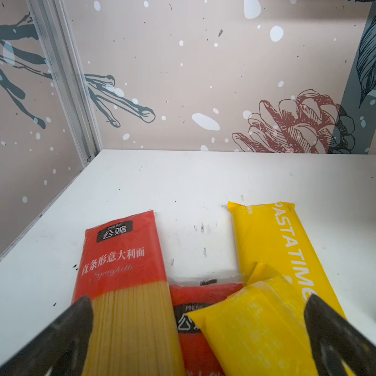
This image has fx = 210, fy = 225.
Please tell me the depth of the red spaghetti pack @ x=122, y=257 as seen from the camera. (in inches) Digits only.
8.4
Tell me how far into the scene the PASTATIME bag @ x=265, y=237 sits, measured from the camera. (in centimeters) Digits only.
23.7
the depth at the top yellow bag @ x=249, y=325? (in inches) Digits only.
5.5
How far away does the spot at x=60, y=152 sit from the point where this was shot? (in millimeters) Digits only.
441
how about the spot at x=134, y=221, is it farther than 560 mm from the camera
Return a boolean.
false
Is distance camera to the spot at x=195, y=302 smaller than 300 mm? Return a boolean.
true
